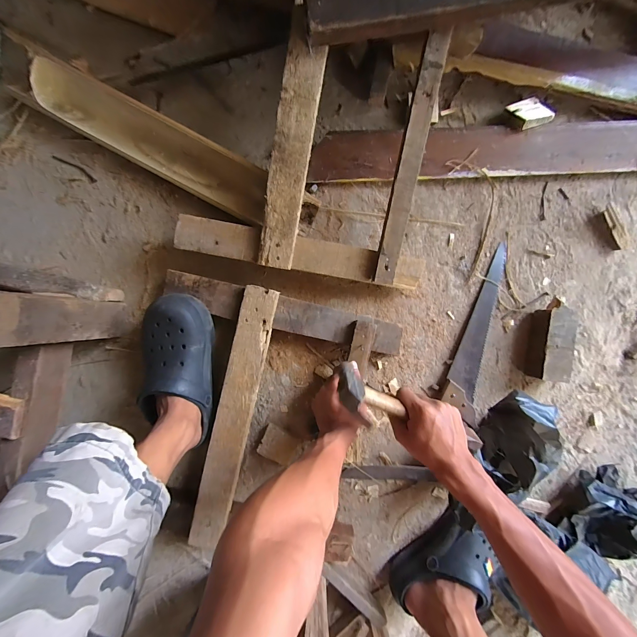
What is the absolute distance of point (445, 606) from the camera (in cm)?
45.7

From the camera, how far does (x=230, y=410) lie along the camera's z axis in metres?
0.486

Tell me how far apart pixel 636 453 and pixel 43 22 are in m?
1.486

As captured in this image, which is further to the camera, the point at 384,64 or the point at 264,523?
the point at 384,64

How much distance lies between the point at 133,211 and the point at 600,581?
3.602 ft

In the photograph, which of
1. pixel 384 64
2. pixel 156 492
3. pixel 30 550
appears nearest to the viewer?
pixel 30 550

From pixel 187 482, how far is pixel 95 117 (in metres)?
0.703

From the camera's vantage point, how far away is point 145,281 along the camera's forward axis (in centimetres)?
53.9

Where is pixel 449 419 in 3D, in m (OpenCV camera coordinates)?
(0.173, 0.132, 0.373)

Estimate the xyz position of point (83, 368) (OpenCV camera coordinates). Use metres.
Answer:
(-0.445, 0.095, 0.539)

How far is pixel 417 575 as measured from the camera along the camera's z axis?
50.6cm

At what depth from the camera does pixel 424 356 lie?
563mm

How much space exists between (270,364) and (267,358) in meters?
0.014

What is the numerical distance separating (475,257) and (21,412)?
79.3cm

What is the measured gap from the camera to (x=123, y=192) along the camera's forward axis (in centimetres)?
54.0

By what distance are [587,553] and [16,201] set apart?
127.9cm

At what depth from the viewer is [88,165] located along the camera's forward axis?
1.777 feet

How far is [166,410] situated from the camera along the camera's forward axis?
43.1 centimetres

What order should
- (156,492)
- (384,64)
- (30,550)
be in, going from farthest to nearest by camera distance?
1. (384,64)
2. (156,492)
3. (30,550)

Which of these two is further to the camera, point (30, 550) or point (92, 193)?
point (92, 193)

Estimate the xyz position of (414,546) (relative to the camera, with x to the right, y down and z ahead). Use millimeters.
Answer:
(187, 442, 553)

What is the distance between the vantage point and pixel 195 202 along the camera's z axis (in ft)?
1.765

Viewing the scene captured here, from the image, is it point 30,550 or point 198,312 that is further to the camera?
point 198,312
